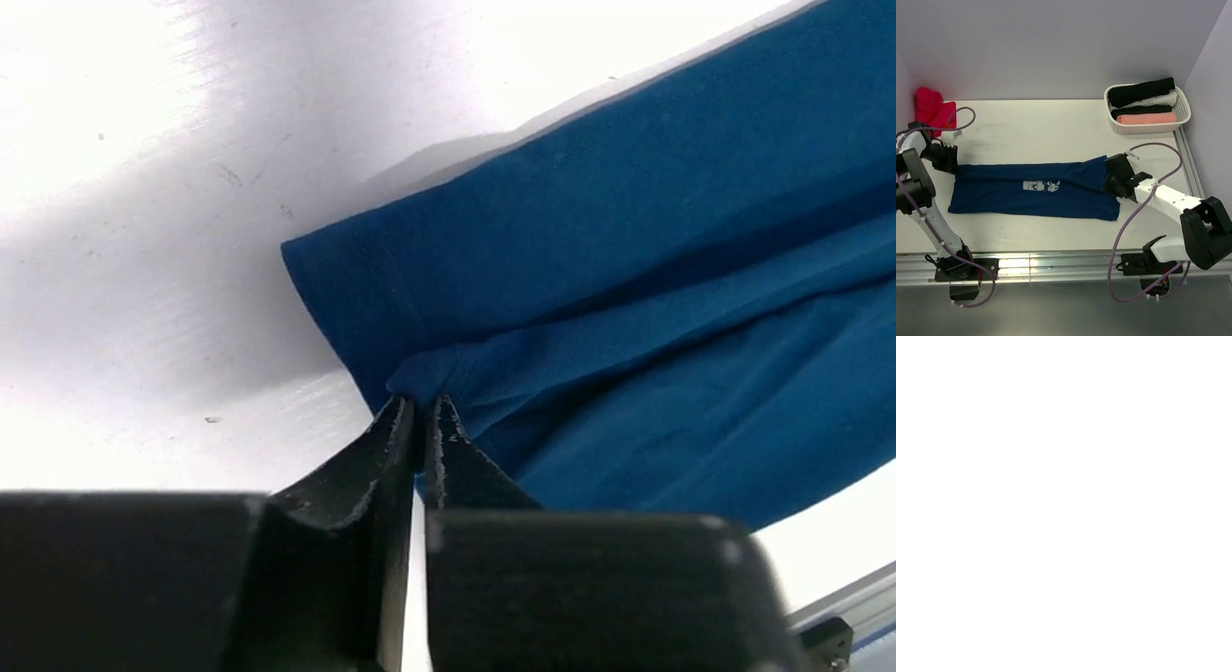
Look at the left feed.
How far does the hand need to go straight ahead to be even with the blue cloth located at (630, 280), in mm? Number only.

43

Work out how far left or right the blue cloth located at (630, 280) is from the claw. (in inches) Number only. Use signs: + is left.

-2.5

